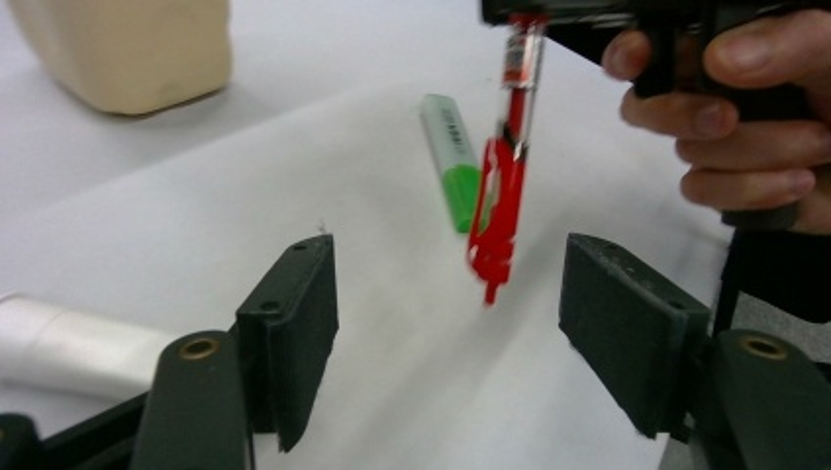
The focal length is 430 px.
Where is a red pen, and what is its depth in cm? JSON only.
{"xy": [488, 241], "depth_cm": 14.8}
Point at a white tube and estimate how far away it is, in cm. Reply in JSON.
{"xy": [73, 351], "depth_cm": 13.0}
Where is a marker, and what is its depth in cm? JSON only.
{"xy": [457, 165], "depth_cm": 25.1}
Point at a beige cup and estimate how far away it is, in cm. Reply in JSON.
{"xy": [136, 53], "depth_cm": 20.3}
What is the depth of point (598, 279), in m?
0.087
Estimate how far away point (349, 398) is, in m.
0.163
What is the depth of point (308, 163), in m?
0.243
